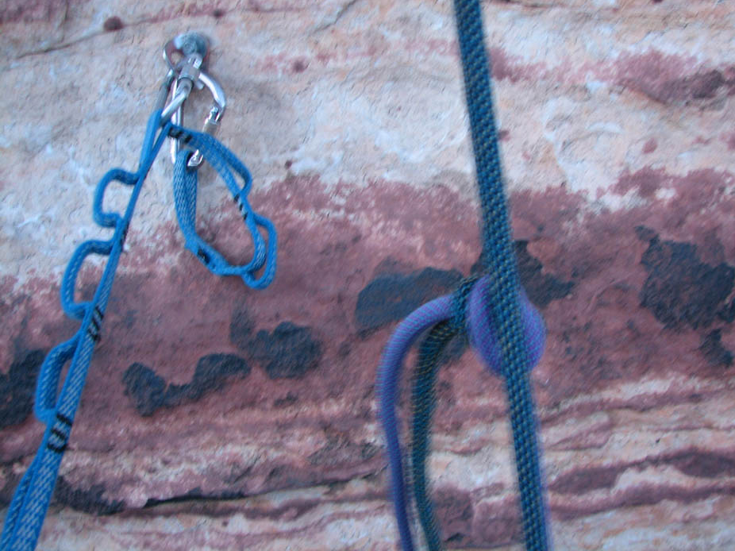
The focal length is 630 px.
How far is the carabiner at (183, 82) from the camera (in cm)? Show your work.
Opposite edges: (190, 32), (198, 168)
Real size ≈ 16.9 cm
Apparent size = √((198 - 190)² + (168 - 32)²) = 136 px
Depth = focal length × real size / apparent size = 630 × 16.9 / 136 = 78.3 cm
